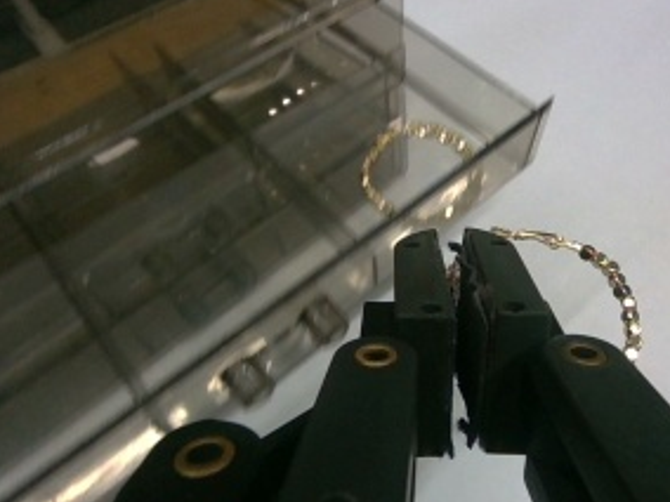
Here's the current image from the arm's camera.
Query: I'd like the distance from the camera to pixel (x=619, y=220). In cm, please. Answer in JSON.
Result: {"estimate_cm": 24.4}
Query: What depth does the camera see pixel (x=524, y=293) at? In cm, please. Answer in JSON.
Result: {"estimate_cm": 8.1}
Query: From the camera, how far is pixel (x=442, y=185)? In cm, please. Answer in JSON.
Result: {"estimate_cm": 14.6}
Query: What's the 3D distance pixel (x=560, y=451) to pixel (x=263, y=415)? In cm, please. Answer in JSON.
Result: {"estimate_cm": 16.7}
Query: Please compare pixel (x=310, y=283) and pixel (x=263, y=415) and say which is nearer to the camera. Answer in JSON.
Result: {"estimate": "pixel (x=310, y=283)"}
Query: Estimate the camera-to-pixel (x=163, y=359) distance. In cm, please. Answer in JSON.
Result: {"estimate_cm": 23.8}
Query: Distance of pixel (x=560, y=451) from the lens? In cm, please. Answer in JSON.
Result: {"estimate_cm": 6.7}
